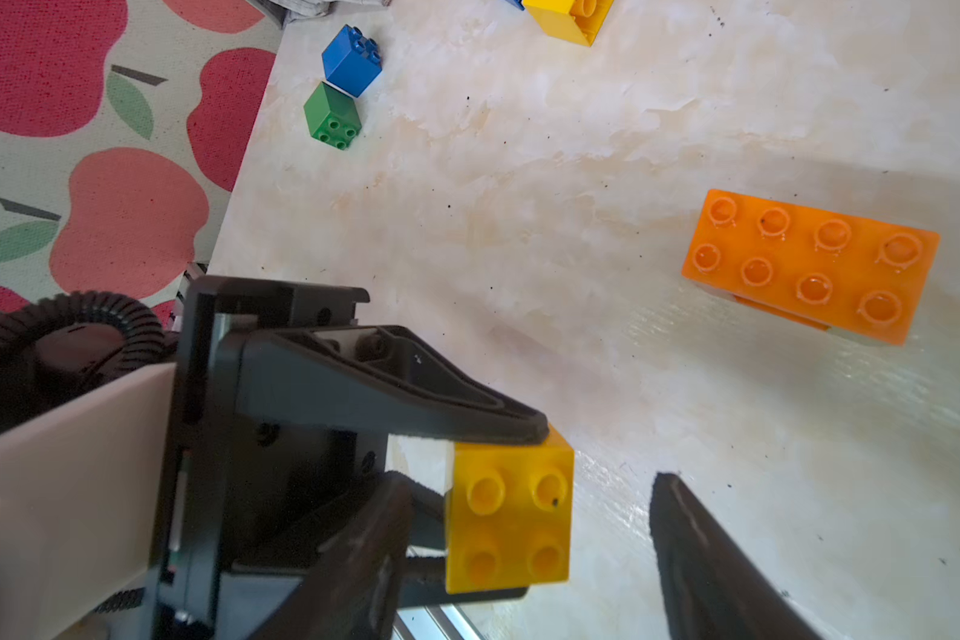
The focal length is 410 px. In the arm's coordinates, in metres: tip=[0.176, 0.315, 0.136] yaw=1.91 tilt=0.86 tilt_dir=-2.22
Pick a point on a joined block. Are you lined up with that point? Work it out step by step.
Joined block: pixel (509, 499)
Spot straight below the gripper: (545, 492)
Offset right in the image ≈ -0.008 m
Offset up in the image ≈ -0.001 m
Image right, in the arm's axes = (cos(yaw), sin(yaw)) = (cos(1.91), sin(1.91)) = (-0.333, 0.943)
Image up, in the arm's axes = (-sin(yaw), cos(yaw)) = (-0.943, -0.333)
Move = offset right × image right + offset up × image up = -0.008 × (-0.333, 0.943) + (-0.001) × (-0.943, -0.333) = (0.004, -0.007) m
Goal = tip + move = (0.176, 0.315) + (0.004, -0.007) = (0.180, 0.308) m
Length of the move = √(0.004² + (-0.007)²) = 0.008 m
Lined up (within 0.02 m)? 0.008 < 0.02, so yes
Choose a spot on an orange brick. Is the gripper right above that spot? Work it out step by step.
Orange brick: pixel (832, 270)
Spot straight below the gripper: (545, 492)
Offset right in the image ≈ 0.069 m
Offset up in the image ≈ 0.056 m
Image right, in the arm's axes = (cos(yaw), sin(yaw)) = (cos(1.91), sin(1.91)) = (-0.333, 0.943)
Image up, in the arm's axes = (-sin(yaw), cos(yaw)) = (-0.943, -0.333)
Move = offset right × image right + offset up × image up = 0.069 × (-0.333, 0.943) + 0.056 × (-0.943, -0.333) = (-0.076, 0.046) m
Goal = tip + move = (0.176, 0.315) + (-0.076, 0.046) = (0.100, 0.361) m
Length of the move = √((-0.076)² + 0.046²) = 0.089 m
Lined up (within 0.02 m)? 0.089 ≥ 0.02, so no
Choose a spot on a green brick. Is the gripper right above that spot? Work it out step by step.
Green brick: pixel (331, 114)
Spot straight below the gripper: (545, 492)
Offset right in the image ≈ -0.262 m
Offset up in the image ≈ 0.230 m
Image right, in the arm's axes = (cos(yaw), sin(yaw)) = (cos(1.91), sin(1.91)) = (-0.333, 0.943)
Image up, in the arm's axes = (-sin(yaw), cos(yaw)) = (-0.943, -0.333)
Move = offset right × image right + offset up × image up = -0.262 × (-0.333, 0.943) + 0.230 × (-0.943, -0.333) = (-0.130, -0.324) m
Goal = tip + move = (0.176, 0.315) + (-0.130, -0.324) = (0.046, -0.009) m
Length of the move = √((-0.130)² + (-0.324)²) = 0.349 m
Lined up (within 0.02 m)? 0.349 ≥ 0.02, so no
